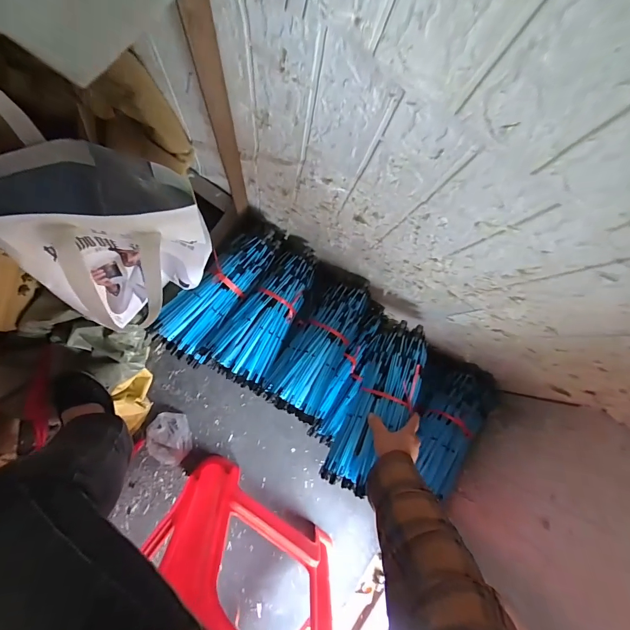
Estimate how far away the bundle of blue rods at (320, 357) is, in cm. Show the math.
Endpoints: (349, 287), (284, 409)
Actual size ≈ 29.1 cm
Size in the image = √((349 - 284)² + (409 - 287)²) = 138 px
Focal length ≈ 350 px
Distance = focal length × actual size / size in the image = 350 × 29.1 / 138 = 73.8 cm
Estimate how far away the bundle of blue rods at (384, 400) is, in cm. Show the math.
Endpoints: (420, 326), (347, 488)
Actual size ≈ 32.0 cm
Size in the image = √((420 - 347)² + (488 - 326)²) = 178 px
Distance = focal length × actual size / size in the image = 350 × 32.0 / 178 = 62.9 cm
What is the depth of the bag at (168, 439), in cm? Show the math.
Endpoints: (169, 411), (169, 466)
Actual size ≈ 13.1 cm
Size in the image = 466 - 411 = 55 px
Distance = focal length × actual size / size in the image = 350 × 13.1 / 55 = 83.4 cm
